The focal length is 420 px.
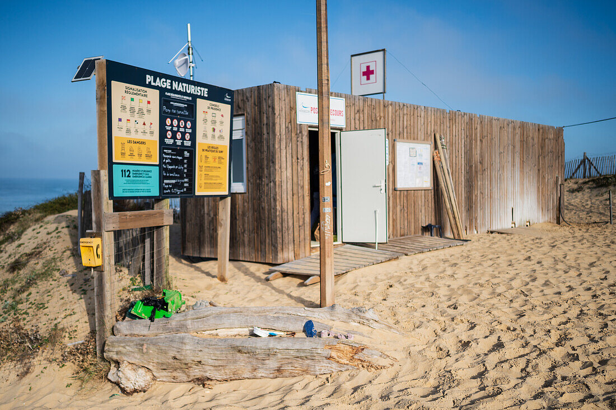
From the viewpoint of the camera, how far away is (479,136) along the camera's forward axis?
11156mm

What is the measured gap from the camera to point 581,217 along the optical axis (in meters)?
15.3

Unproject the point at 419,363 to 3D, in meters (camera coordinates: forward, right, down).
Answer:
(3.67, 0.98, 1.38)

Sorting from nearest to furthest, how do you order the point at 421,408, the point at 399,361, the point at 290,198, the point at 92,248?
the point at 421,408 → the point at 399,361 → the point at 92,248 → the point at 290,198

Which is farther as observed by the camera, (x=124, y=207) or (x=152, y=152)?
(x=124, y=207)

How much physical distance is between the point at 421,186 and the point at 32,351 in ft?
25.9

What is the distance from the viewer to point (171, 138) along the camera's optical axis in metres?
5.58

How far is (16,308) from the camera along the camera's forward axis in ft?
19.5

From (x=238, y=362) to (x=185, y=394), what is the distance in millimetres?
549

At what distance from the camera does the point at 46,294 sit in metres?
6.09

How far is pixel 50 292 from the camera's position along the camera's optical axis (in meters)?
6.13

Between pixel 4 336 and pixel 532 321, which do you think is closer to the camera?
pixel 532 321

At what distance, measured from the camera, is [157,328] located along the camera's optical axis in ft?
14.6

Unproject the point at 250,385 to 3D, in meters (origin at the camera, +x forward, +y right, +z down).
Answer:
(3.80, -0.52, 1.63)

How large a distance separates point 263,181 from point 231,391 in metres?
4.34

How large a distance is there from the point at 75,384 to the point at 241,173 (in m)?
4.44

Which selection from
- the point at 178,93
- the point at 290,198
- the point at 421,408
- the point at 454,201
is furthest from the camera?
the point at 454,201

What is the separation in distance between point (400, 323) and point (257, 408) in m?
1.96

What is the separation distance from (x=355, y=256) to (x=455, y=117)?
17.0 feet

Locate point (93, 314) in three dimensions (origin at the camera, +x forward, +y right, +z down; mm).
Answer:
(5371, -2747, 1400)

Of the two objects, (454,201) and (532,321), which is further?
(454,201)

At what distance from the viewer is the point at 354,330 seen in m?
4.20

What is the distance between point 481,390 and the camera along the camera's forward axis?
310 centimetres
